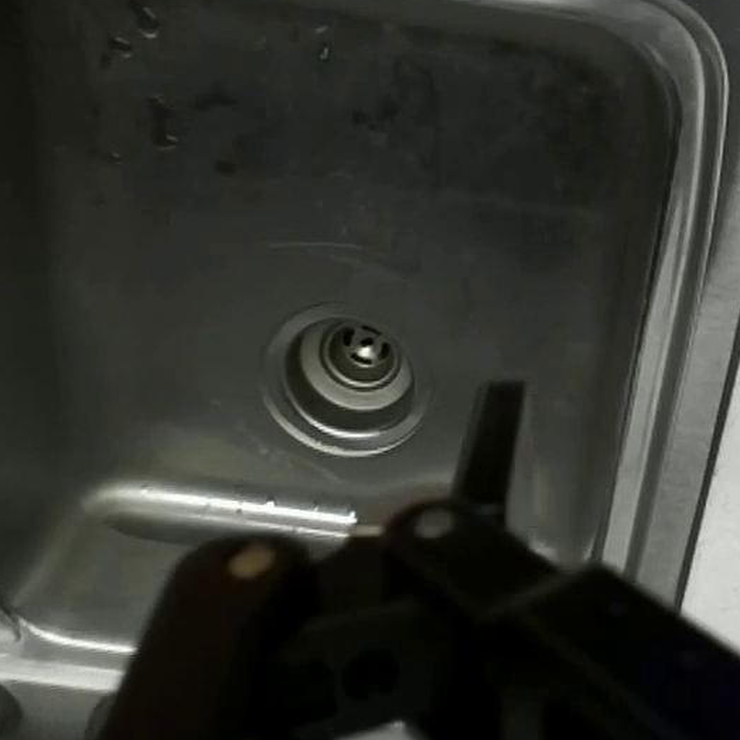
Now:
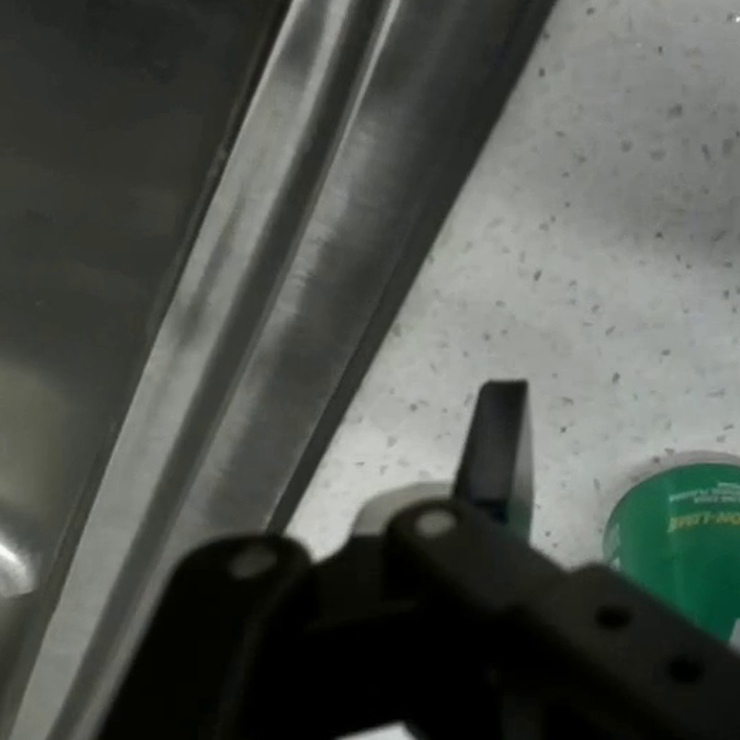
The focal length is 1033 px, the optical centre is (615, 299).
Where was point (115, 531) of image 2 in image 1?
[631, 479]
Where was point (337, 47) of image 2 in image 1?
[696, 202]
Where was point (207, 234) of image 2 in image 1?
[652, 307]
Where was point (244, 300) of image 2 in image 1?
[675, 334]
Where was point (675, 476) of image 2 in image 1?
out of view
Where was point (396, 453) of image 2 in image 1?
out of view
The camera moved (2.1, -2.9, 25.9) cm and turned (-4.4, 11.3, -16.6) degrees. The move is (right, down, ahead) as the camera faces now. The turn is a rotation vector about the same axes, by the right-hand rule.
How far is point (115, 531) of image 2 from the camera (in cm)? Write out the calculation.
Match in image 1: (631, 479)
Lens distortion: small
Without the rotation = (631, 479) rotated by (4.4, -11.3, 16.6) degrees = (387, 369)
Parallax in x = 387 - 115 = 272 px
Pixels from centre = 387 - 615 = -228 px
Depth = (focal length · move right - pixels from centre · move ahead) / parallax = (1033 · 2.1 - (-228) · 25.9) / 272 = (2169.3 - (-5905.2)) / 272 = 8074.5 / 272 = 29.7 cm
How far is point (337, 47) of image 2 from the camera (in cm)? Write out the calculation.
Match in image 1: (696, 202)
Lens distortion: small
Without the rotation = (696, 202) rotated by (4.4, -11.3, 16.6) degrees = (530, 120)
Parallax in x = 530 - 337 = 193 px
Pixels from centre = 530 - 615 = -85 px
Depth = (focal length · move right - pixels from centre · move ahead) / parallax = (1033 · 2.1 - (-85) · 25.9) / 193 = (2169.3 - (-2201.5)) / 193 = 4370.8 / 193 = 22.6 cm
